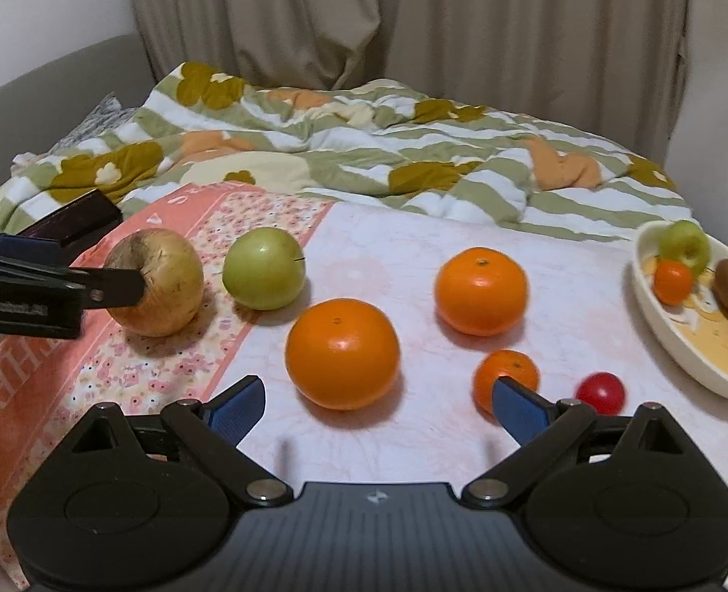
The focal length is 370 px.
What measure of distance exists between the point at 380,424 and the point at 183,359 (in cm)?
13.0

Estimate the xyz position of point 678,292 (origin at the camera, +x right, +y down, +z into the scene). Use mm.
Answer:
(239, -2, 215)

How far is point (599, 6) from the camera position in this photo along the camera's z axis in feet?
2.626

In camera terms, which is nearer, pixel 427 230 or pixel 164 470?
pixel 164 470

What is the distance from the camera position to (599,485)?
0.050m

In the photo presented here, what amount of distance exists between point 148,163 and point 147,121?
0.207 m

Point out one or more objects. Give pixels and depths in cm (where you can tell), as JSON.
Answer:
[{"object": "small green apple", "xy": [685, 242], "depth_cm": 22.8}, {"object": "cream oval ceramic dish", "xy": [675, 328], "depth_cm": 17.9}, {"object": "small mandarin", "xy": [515, 371]}, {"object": "small red cherry tomato", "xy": [601, 392], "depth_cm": 16.9}, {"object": "large round orange", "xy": [343, 354], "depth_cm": 17.1}, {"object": "striped green-and-white floral quilt", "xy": [371, 146], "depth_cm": 81.1}]

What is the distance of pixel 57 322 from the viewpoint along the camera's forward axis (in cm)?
10.7

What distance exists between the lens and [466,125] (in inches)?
37.58

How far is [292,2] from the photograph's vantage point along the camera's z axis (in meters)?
1.008

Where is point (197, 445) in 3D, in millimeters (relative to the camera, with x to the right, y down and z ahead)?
(-36, 32, 71)

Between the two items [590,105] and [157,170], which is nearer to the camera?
[157,170]

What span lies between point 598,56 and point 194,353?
1.472m

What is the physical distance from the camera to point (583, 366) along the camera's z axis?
207mm

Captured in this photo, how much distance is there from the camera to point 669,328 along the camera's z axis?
0.601 ft

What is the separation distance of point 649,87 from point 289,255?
4.834 ft

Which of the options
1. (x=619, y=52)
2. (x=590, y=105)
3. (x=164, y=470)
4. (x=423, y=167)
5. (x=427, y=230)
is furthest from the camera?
(x=590, y=105)

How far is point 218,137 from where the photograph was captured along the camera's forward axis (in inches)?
32.79
